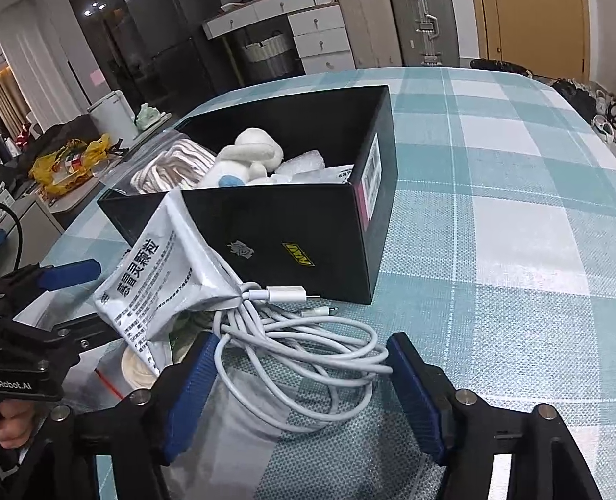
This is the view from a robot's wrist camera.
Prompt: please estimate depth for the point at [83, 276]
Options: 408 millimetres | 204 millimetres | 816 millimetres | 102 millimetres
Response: 204 millimetres

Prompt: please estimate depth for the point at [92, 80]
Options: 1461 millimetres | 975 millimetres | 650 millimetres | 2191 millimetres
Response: 2191 millimetres

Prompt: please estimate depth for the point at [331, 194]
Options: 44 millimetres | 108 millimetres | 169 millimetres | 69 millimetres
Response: 108 millimetres

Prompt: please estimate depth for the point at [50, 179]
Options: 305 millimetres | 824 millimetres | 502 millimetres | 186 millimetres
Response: 824 millimetres

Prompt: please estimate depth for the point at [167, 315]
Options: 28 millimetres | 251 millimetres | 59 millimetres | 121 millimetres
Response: 121 millimetres

